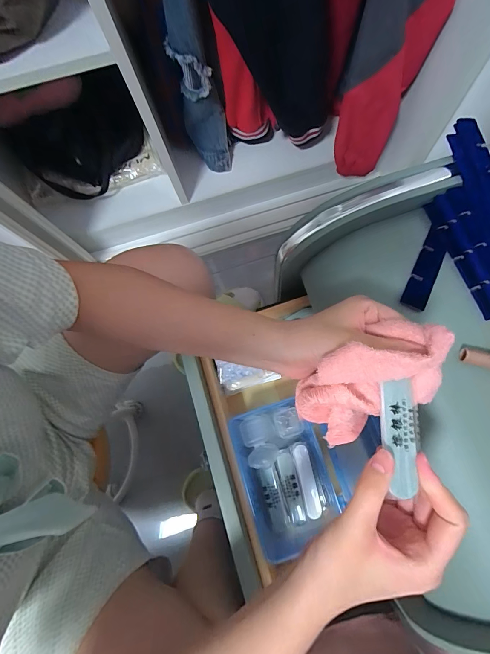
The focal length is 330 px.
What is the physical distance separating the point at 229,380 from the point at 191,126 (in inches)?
22.26

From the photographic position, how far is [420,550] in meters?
0.197

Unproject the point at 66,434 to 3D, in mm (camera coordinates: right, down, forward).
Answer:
(-242, 144, 479)

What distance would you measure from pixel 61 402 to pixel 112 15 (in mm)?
514

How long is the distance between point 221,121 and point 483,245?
0.604 meters

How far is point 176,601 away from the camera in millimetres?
388

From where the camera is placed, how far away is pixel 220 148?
76.1cm

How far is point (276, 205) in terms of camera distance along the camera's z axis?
845 mm

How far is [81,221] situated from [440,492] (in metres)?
0.903

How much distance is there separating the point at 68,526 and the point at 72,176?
75.8 centimetres

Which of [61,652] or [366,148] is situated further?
[366,148]

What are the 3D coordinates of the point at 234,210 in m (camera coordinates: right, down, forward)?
(-0.025, -0.317, 0.857)

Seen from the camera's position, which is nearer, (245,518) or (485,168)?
(485,168)

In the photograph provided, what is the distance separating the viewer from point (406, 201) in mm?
319

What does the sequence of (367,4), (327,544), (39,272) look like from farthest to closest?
(367,4) > (39,272) > (327,544)

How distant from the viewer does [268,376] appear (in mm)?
476

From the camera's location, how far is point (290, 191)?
2.715 ft

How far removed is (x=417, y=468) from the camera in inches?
7.96

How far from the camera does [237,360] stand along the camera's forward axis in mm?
285

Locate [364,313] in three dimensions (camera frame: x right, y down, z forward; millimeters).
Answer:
(95, -12, 249)

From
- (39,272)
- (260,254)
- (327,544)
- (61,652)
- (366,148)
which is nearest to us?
(327,544)

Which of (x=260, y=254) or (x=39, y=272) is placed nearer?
(x=39, y=272)

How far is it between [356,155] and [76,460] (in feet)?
2.582
